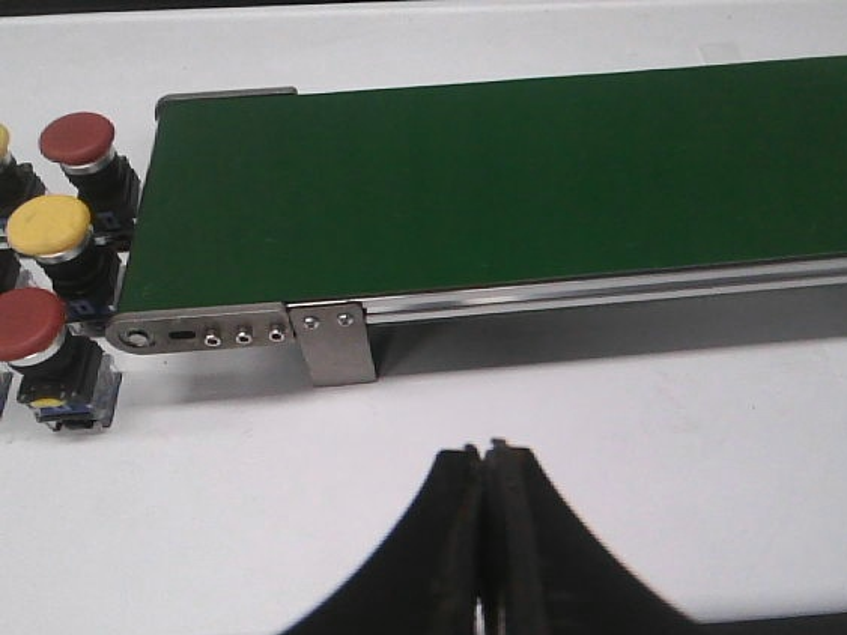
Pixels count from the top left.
Tell me the distance from the viewpoint to the red button at pixel <78, 139>. No need to be exact.

16 inches

Am I right that the red button at pixel <78, 139> is wider than 0.68 inches?

yes

